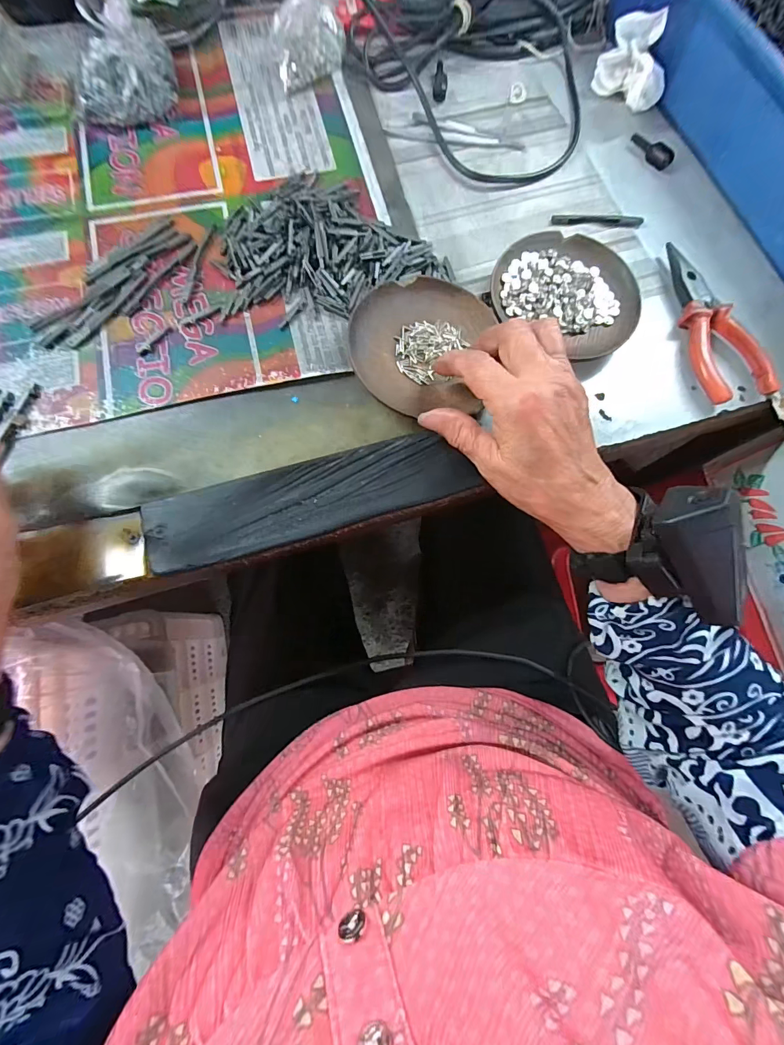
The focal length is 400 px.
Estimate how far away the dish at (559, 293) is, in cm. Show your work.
Opposite edges: (490, 296), (641, 296)
Real size ≈ 11.9 cm
Size in the image = 641 - 490 = 151 px
Depth = focal length × real size / size in the image = 400 × 11.9 / 151 = 31.5 cm
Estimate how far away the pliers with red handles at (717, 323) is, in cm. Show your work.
Opposite edges: (666, 244), (769, 398)
Real size ≈ 14.8 cm
Size in the image = √((769 - 666)² + (398 - 244)²) = 185 px
Depth = focal length × real size / size in the image = 400 × 14.8 / 185 = 32.0 cm
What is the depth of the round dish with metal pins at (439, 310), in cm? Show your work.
Opposite edges: (348, 322), (497, 322)
Real size ≈ 10.7 cm
Size in the image = 497 - 348 = 149 px
Depth = focal length × real size / size in the image = 400 × 10.7 / 149 = 28.7 cm
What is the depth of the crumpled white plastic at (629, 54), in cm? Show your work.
Opposite edges: (635, 10), (635, 113)
Real size ≈ 9.5 cm
Size in the image = 113 - 10 = 103 px
Depth = focal length × real size / size in the image = 400 × 9.5 / 103 = 36.9 cm
